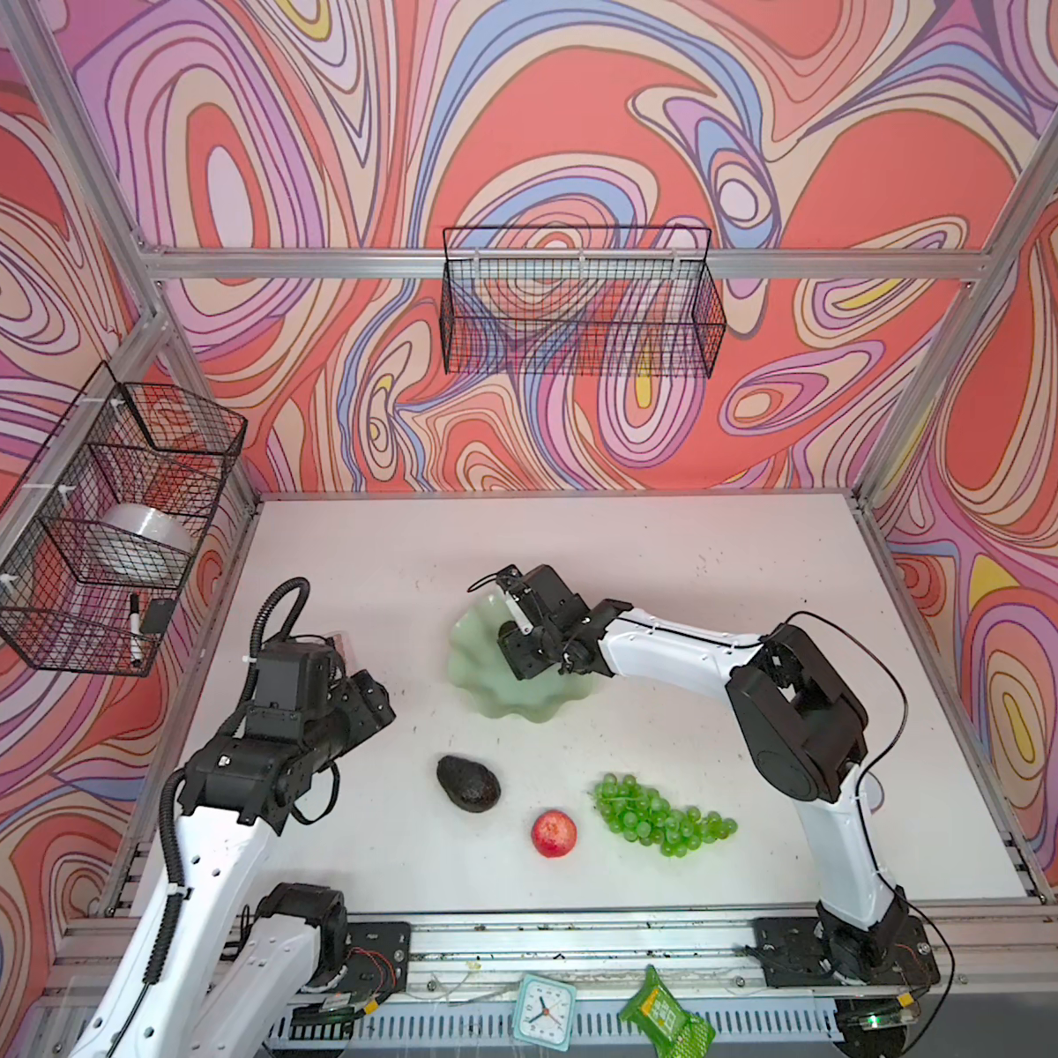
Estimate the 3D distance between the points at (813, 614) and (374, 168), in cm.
77.2
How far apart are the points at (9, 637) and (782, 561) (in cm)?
108.8
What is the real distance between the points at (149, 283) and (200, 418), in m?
0.23
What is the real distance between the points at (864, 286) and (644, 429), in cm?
40.2
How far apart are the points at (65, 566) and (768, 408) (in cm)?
107.1
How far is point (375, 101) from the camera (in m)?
0.80
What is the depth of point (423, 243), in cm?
92.5
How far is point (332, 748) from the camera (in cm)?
63.8
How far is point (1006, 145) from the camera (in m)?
0.83
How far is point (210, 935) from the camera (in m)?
0.44
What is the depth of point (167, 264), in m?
0.90
